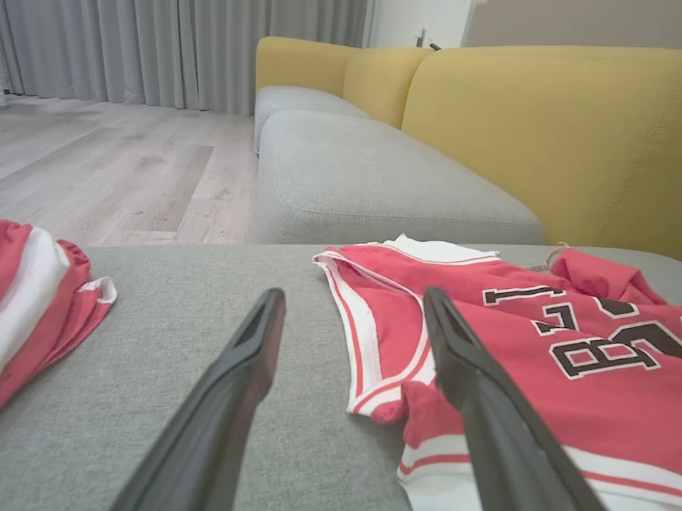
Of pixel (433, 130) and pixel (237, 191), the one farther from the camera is pixel (237, 191).
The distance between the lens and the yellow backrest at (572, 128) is 69.1cm.
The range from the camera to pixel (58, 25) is 274.1cm.
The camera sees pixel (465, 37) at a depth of 162.5cm.
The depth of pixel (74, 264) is 23.4cm.
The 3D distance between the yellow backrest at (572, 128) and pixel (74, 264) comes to 83.8cm.
